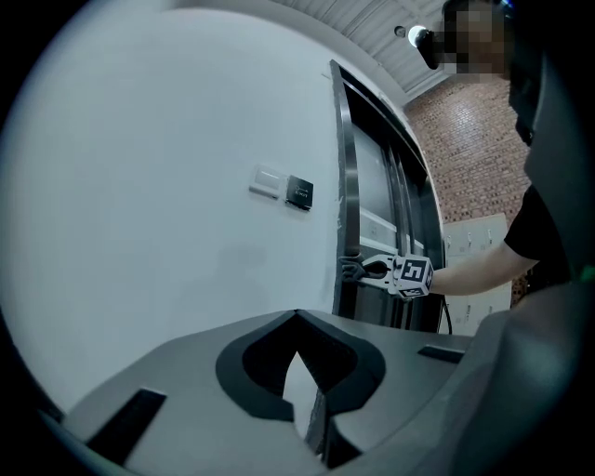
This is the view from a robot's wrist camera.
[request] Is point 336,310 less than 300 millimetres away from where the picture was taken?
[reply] no
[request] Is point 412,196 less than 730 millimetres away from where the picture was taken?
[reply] no
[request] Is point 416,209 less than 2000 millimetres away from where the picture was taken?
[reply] yes
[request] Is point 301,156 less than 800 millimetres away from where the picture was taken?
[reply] yes
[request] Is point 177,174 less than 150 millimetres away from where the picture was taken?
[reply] no
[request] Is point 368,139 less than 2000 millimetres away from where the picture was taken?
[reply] yes
